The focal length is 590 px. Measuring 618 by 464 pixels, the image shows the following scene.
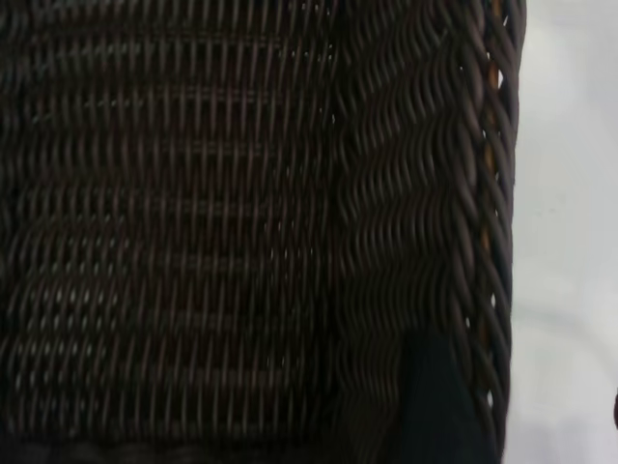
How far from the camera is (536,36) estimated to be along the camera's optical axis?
27.9cm

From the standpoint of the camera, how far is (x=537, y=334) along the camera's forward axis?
259 millimetres

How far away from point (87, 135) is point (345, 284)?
0.130 metres

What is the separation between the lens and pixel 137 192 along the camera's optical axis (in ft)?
0.842

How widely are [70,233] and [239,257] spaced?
0.239 feet

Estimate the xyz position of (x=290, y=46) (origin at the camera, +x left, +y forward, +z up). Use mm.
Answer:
(12, 269, 87)

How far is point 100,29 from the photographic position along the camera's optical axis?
26.6 cm

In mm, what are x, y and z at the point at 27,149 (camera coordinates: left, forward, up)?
(124, 258, 39)

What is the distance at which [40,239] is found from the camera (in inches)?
9.98

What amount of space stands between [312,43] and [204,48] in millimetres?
49

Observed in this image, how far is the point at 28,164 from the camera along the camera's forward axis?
0.258m

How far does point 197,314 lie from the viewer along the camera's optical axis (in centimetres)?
25.2

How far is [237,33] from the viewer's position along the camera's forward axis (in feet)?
0.879

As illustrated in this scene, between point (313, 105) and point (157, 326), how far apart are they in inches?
4.64

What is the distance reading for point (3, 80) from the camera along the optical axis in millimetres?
256

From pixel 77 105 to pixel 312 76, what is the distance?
0.341 feet

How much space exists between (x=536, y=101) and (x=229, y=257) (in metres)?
0.157

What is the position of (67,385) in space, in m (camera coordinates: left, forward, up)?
(0.102, 0.245, -0.060)
